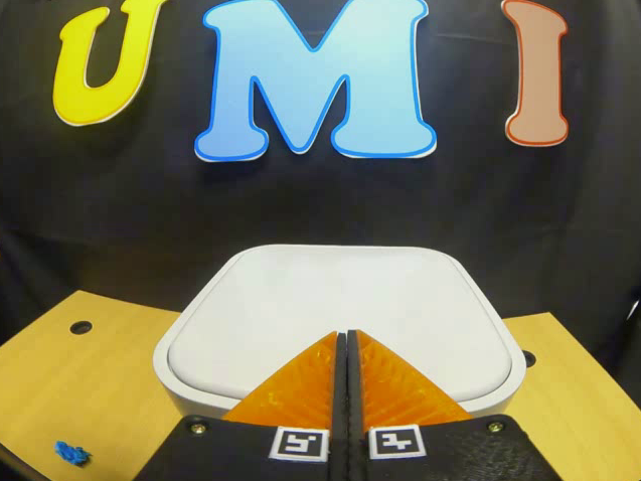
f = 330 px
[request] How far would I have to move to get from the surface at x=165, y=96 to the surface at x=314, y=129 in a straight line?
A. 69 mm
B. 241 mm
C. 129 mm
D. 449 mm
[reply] B
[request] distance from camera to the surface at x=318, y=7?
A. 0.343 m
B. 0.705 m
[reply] A
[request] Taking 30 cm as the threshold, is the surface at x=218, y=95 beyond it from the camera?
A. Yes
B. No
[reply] A
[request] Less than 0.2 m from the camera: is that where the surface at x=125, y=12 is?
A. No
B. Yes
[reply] A
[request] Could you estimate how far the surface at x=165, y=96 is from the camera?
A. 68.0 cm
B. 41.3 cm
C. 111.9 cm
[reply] B
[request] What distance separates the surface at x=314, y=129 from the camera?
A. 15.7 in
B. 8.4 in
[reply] A
